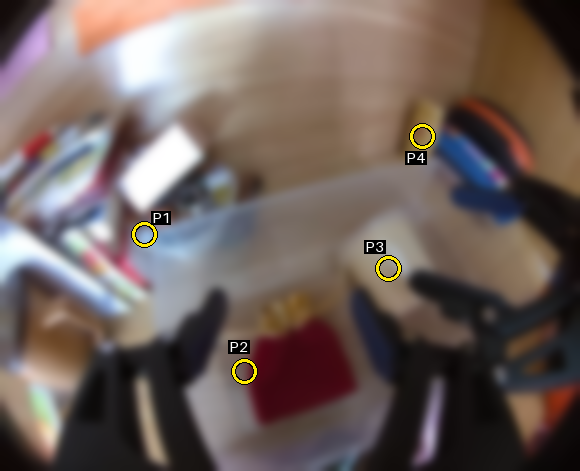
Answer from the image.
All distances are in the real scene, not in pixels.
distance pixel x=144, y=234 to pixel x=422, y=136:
34.9 cm
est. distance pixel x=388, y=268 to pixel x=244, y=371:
13.3 cm
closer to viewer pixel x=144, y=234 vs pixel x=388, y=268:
pixel x=388, y=268
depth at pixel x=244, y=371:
14.9 cm
